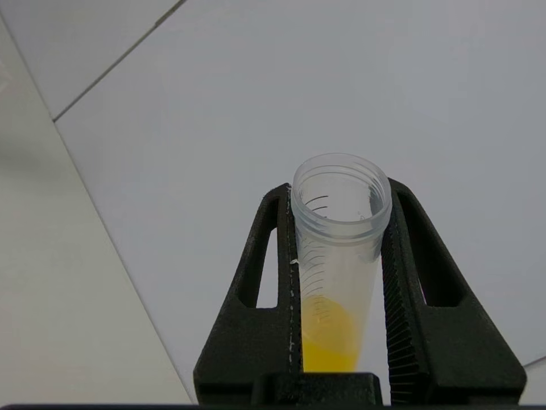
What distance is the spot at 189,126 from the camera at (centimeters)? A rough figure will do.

34 cm

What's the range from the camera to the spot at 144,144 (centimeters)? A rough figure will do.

36 cm

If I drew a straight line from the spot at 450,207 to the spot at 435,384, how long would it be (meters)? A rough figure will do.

0.22 m

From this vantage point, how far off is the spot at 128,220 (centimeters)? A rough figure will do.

37 cm

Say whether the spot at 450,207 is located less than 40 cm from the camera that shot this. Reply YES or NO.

YES

